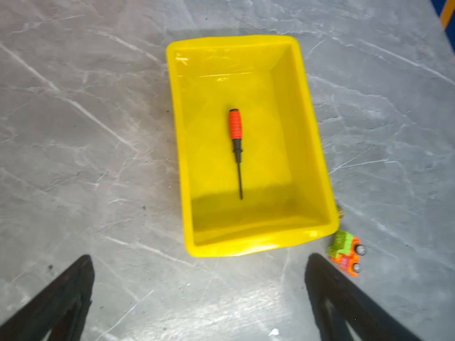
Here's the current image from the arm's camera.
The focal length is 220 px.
The lateral offset of the screwdriver from the gripper fingertips is 5.1 centimeters right.
The distance from the fingertips to the yellow bin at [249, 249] is 16.4 centimeters.
Measured along the approach axis, the fingertips are short of the screwdriver by 23.2 centimeters.
